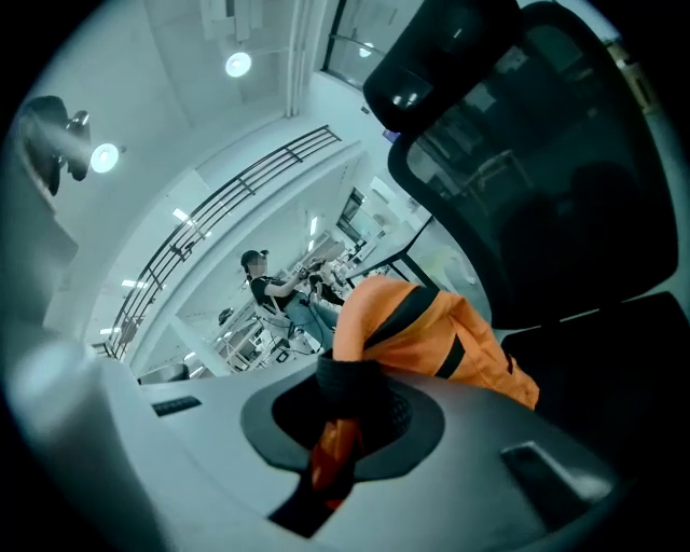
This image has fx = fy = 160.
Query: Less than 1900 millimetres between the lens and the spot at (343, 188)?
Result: Nope.
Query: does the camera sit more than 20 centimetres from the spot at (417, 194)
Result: Yep.
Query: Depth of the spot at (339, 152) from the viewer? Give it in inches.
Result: The spot at (339, 152) sits about 110.9 inches away.
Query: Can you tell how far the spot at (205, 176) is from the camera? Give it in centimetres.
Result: Estimated at 237.0 centimetres.
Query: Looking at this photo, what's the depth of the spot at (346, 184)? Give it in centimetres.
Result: 431.1 centimetres from the camera.
